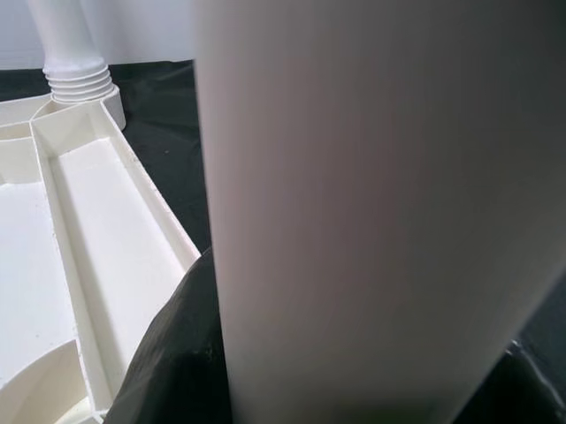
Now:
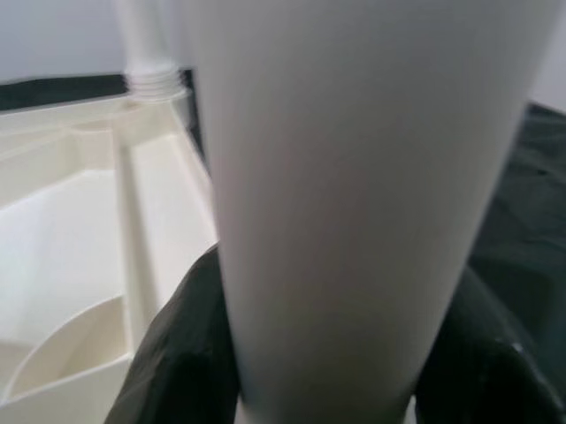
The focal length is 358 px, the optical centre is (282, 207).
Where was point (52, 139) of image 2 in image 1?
out of view
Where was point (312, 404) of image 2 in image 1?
out of view
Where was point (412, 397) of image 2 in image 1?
out of view
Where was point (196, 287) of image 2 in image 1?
on the gripper
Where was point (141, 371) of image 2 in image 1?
on the gripper
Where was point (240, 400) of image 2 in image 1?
out of view
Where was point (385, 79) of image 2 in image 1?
out of view
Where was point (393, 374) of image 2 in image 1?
out of view
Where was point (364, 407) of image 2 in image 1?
out of view
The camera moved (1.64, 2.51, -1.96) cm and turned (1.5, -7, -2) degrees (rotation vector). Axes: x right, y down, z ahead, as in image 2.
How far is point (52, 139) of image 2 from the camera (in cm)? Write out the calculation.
Match in image 1: out of view, so can't triangulate
Depth by eye ≈ 28.2 cm
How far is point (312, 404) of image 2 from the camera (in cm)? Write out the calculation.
Match in image 1: out of view, so can't triangulate
Depth by eye ≈ 6.0 cm
